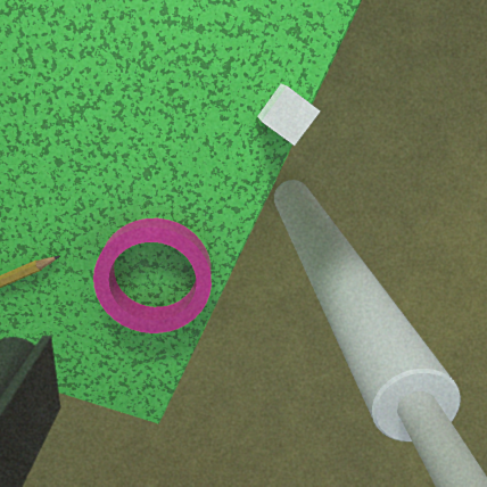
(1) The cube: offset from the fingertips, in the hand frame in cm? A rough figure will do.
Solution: Along the gripper's own axes, the cube is offset from the fingertips by 3 cm to the right, 1 cm up and 29 cm forward.
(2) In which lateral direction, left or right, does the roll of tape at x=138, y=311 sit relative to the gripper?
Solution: The lateral correction needed for the roll of tape is to the left.
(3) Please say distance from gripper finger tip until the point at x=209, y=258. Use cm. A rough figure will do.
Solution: The Euclidean distance from the gripper fingertips to the point at x=209, y=258 is 34 cm.
